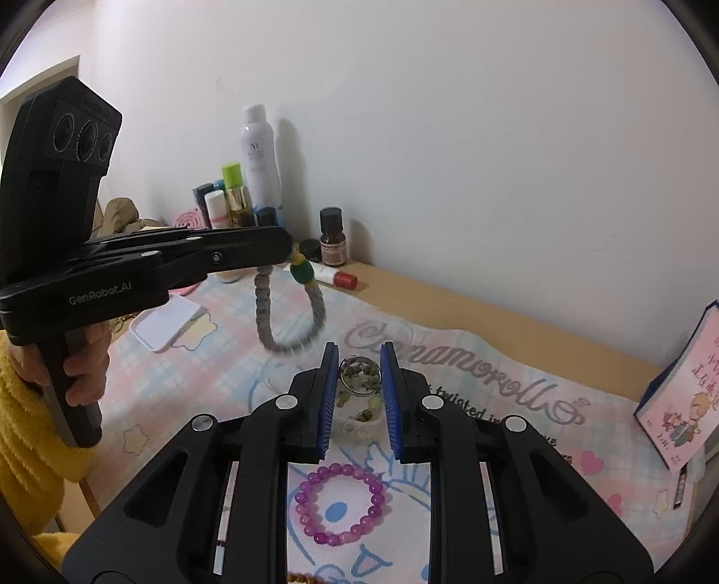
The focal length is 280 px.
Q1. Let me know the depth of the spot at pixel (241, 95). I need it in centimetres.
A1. 36.5 cm

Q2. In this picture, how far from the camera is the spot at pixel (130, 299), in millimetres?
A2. 63 mm

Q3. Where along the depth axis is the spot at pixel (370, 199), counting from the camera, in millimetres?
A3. 369 mm

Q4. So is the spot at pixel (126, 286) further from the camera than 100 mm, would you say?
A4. no

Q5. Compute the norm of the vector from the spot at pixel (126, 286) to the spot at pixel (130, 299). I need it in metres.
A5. 0.004 m

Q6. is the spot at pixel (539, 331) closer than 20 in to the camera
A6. yes

